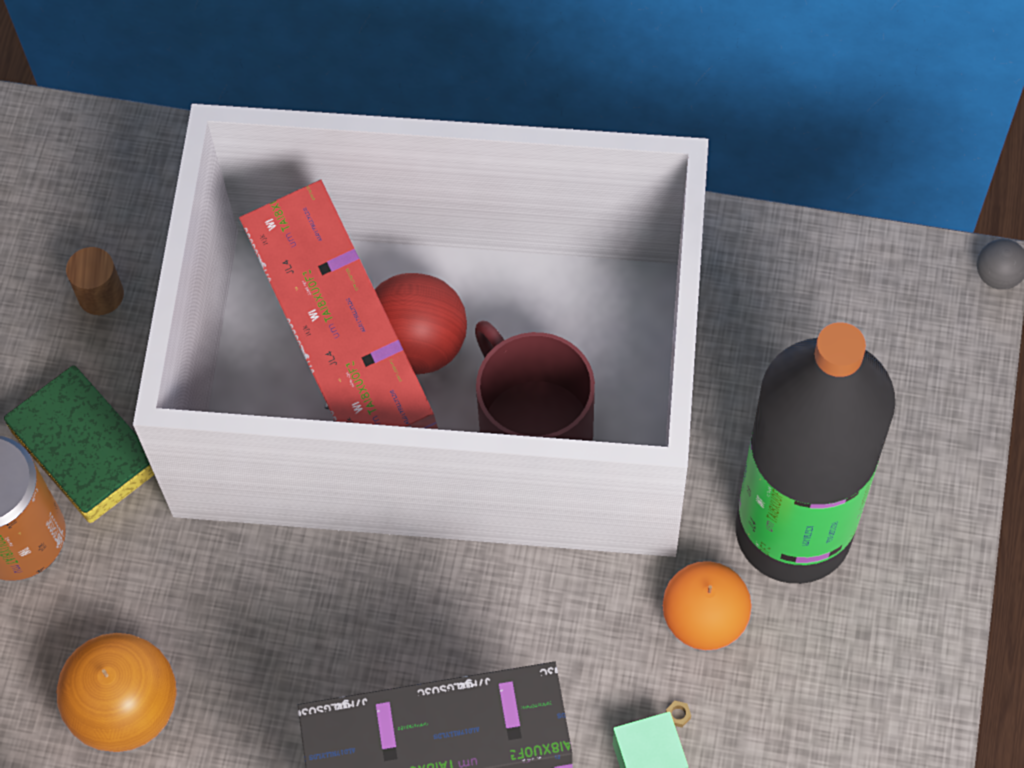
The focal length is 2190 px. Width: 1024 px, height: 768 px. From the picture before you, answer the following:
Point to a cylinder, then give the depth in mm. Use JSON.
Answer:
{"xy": [95, 281], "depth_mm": 1690}

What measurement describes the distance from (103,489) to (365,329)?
0.245 meters

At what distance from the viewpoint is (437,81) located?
7.474ft

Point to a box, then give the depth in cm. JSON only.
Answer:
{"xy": [336, 312], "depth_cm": 156.1}

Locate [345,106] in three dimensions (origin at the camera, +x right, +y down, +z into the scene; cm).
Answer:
(-18.0, -30.0, 235.9)

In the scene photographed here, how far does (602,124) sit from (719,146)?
12.5 centimetres

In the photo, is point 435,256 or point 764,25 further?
point 764,25

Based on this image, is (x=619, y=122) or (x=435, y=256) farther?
(x=619, y=122)

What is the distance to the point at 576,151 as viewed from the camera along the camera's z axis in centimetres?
159.4

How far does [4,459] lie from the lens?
61.25 inches

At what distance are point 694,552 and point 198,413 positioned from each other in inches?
15.33

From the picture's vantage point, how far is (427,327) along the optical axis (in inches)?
64.25

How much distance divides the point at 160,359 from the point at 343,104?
885 mm

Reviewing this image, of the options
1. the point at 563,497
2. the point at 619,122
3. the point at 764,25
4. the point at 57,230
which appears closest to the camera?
the point at 563,497

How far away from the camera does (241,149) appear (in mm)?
1636

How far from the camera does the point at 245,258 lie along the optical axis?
174.3 cm

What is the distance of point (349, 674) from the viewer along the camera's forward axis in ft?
5.238

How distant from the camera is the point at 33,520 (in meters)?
1.567

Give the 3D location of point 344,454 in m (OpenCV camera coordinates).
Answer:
(-0.116, 0.049, 1.512)
